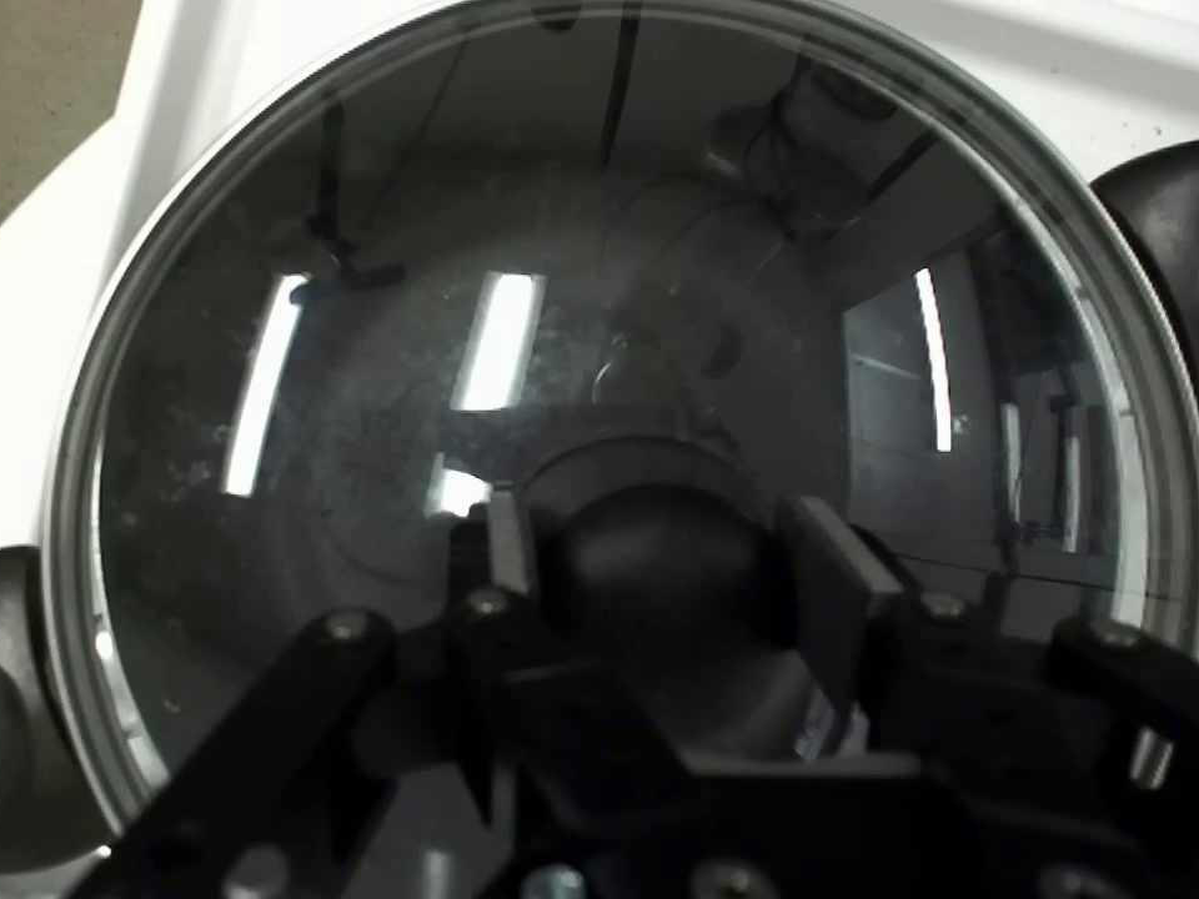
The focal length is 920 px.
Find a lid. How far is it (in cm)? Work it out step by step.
Location: (683, 226)
Edge pixels: (60, 451), (1138, 271)
Size in pixels = sqrt((1138 - 60)**2 + (451 - 271)**2) = 1093 px
Physical size ~ 23.6 cm
Depth = focal length * physical size / size in pixels = 920 * 23.6 / 1093 = 19.9 cm
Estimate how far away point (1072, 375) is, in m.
0.20
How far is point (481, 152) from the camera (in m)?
0.21
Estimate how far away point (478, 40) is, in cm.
19.9
